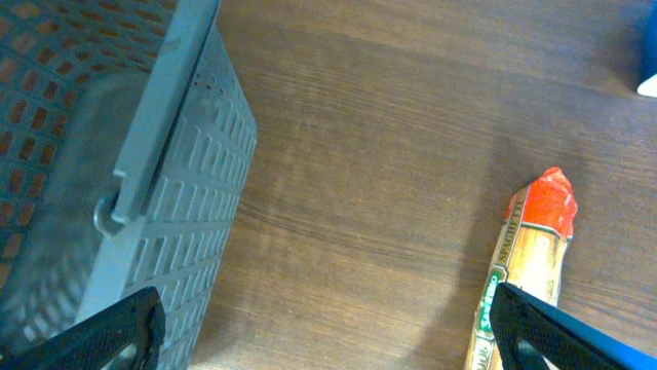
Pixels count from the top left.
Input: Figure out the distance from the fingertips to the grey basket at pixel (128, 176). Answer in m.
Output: 0.104 meters
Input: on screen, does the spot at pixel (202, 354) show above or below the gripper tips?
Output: below
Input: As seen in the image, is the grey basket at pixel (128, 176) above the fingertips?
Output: yes
